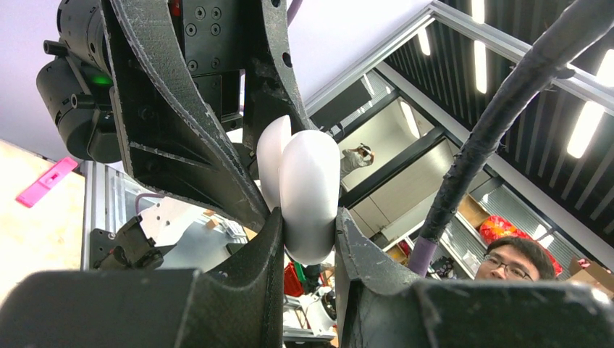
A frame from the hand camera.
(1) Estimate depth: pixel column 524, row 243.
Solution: 109.3 cm
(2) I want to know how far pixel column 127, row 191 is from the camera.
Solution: 77.4 cm
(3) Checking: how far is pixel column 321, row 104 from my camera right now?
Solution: 90.5 cm
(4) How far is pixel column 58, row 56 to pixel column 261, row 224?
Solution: 23.1 cm
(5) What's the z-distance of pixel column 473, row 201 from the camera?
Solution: 341.7 cm
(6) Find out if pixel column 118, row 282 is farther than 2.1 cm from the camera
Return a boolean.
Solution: True
